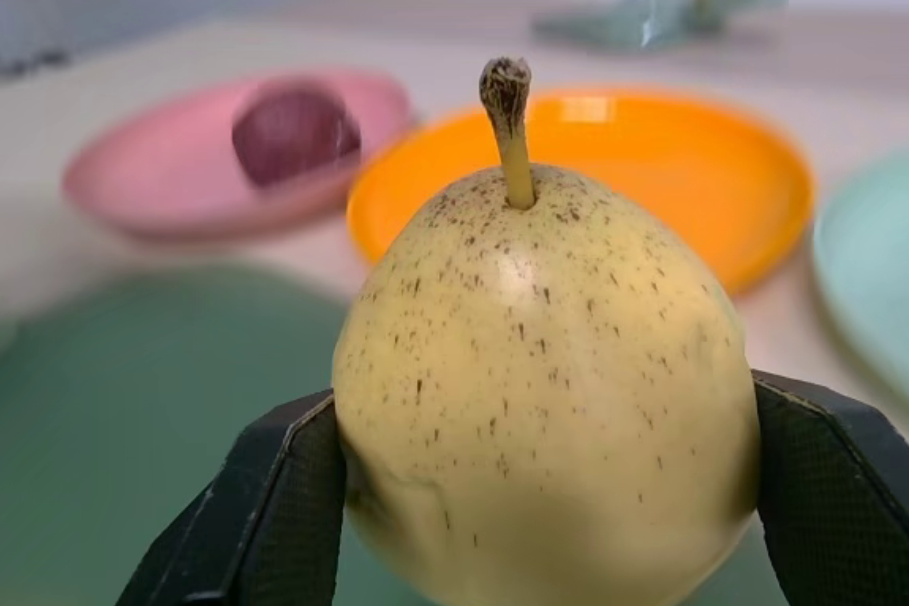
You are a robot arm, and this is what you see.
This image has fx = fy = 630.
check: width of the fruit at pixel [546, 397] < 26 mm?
no

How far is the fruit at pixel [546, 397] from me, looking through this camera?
7.4 cm

